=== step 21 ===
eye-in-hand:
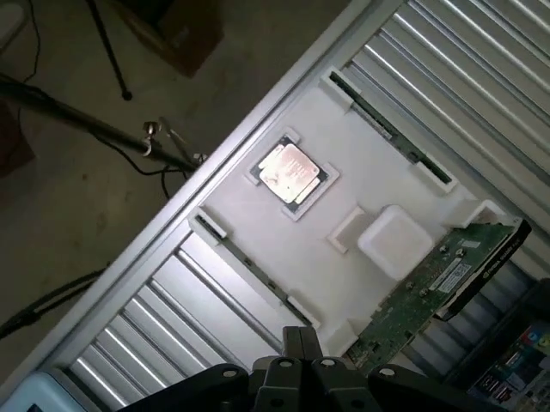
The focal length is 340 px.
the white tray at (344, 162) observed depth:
12 in
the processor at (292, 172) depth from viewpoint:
12 in
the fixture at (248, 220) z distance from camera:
12 in
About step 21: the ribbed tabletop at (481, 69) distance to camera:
12 in
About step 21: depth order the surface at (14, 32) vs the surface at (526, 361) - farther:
the surface at (14, 32)
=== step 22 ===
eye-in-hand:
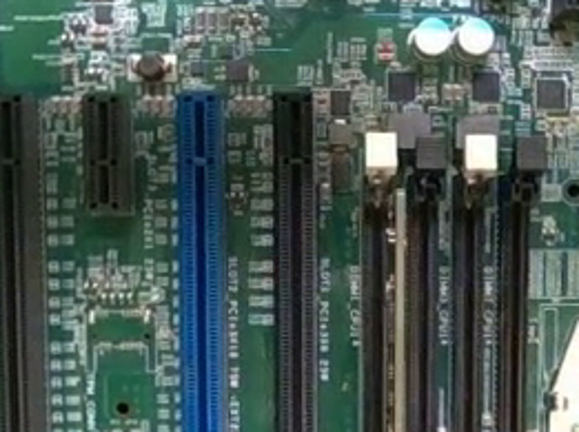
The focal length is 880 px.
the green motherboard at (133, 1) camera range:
8 in
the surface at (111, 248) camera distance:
8 in
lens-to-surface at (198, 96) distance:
7 in
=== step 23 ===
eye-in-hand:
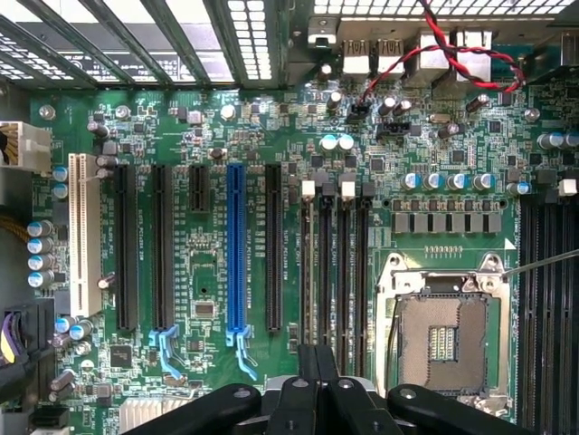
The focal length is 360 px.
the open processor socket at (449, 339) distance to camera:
8 in
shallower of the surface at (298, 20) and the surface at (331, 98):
the surface at (298, 20)
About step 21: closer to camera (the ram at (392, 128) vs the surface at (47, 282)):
the ram at (392, 128)
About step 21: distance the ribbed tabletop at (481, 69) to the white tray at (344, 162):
6 in
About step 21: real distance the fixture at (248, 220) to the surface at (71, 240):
45 in
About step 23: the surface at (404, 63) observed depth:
7 in
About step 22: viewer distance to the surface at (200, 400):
8 in
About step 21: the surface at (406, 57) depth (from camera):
12 in
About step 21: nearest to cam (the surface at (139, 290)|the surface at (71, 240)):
the surface at (139, 290)
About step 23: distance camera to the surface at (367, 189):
7 in
